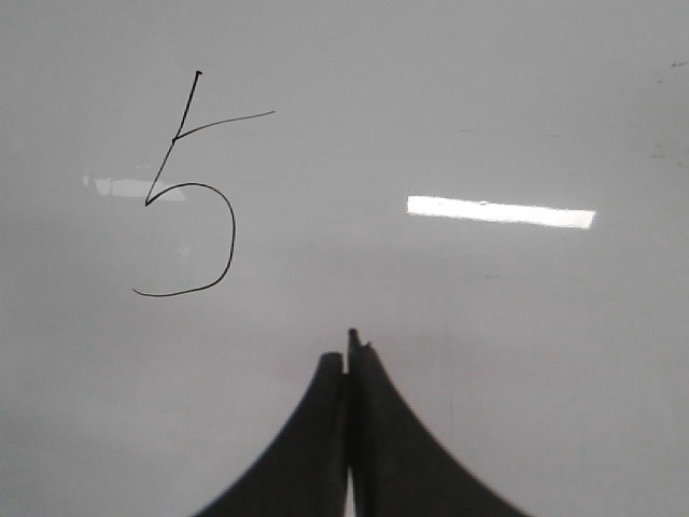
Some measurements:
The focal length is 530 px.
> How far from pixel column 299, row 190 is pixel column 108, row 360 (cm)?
Pixel column 108, row 360 and pixel column 299, row 190 sit about 20.7 cm from each other.
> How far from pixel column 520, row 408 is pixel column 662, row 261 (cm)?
Pixel column 662, row 261 and pixel column 520, row 408 sit about 13.4 cm from each other.
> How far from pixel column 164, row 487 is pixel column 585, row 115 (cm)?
Pixel column 585, row 115 and pixel column 164, row 487 sit about 41.4 cm from each other.
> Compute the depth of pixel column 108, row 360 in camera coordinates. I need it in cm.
Relative to the camera, pixel column 108, row 360 sits at a depth of 42.6 cm.
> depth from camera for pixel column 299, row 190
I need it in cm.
In this image, the depth of pixel column 299, row 190 is roughly 39.5 cm.
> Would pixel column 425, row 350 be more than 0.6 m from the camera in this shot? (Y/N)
N
